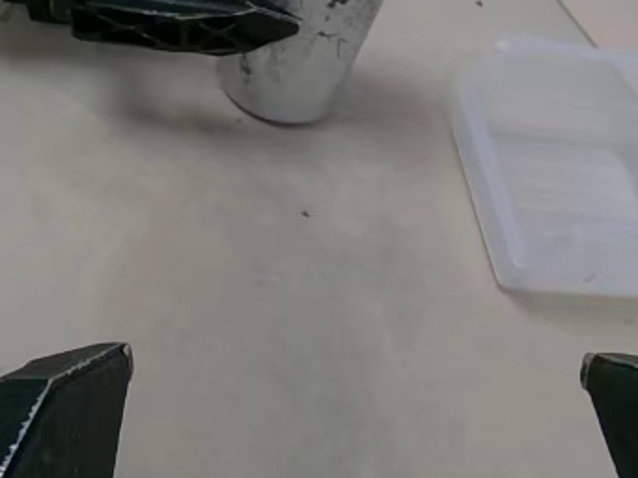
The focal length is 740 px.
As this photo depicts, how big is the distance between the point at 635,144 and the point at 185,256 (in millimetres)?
230

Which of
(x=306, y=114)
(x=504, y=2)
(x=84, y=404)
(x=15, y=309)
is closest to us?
(x=84, y=404)

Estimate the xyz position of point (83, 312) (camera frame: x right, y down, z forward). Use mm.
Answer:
(-73, 23, 226)

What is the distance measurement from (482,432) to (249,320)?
8.6 cm

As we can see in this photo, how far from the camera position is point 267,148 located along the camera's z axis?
0.292 m

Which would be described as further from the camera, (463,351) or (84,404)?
(463,351)

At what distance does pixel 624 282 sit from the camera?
0.293 m

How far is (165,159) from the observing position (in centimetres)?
27.4

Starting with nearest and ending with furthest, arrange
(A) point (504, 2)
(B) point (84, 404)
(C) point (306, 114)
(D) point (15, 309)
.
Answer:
1. (B) point (84, 404)
2. (D) point (15, 309)
3. (C) point (306, 114)
4. (A) point (504, 2)

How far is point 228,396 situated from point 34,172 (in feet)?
0.343

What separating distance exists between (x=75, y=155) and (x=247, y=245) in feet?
0.227

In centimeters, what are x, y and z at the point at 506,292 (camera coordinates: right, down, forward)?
(7.2, 2.1, 28.3)

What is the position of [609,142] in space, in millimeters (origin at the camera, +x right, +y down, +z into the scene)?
(138, -45, 357)

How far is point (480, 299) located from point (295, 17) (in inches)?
4.80

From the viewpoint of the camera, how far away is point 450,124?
33.4 cm

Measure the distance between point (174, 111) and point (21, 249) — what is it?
87 millimetres

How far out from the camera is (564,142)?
34.9cm

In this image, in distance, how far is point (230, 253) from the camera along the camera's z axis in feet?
0.843

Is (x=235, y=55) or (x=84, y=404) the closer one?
(x=84, y=404)

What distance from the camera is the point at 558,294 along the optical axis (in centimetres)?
29.1

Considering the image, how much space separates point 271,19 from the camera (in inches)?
9.98

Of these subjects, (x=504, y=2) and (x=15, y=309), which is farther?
(x=504, y=2)

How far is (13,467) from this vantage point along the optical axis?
64 millimetres
